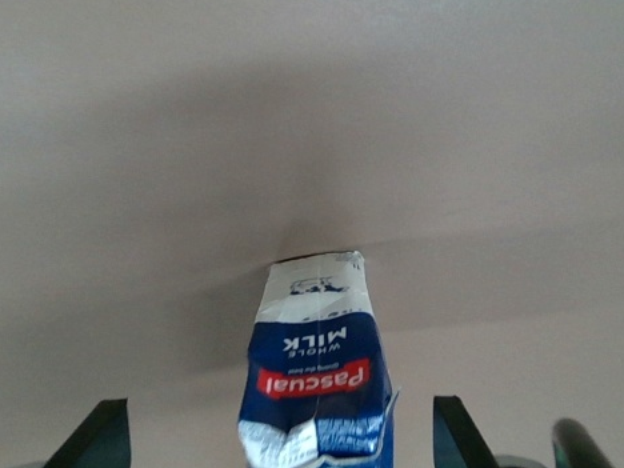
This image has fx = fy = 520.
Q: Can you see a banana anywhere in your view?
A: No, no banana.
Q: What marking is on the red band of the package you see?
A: The red band has the word "Pascual" in white letters, appearing upside down.
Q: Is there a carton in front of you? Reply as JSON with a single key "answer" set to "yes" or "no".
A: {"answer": "yes"}
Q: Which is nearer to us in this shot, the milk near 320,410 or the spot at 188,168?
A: milk near 320,410
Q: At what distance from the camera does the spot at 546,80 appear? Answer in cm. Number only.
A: 35.3
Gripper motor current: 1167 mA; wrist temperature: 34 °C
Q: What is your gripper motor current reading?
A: 1167 mA
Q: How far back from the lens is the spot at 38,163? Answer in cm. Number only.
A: 38.8
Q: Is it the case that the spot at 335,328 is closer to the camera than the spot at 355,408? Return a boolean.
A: False
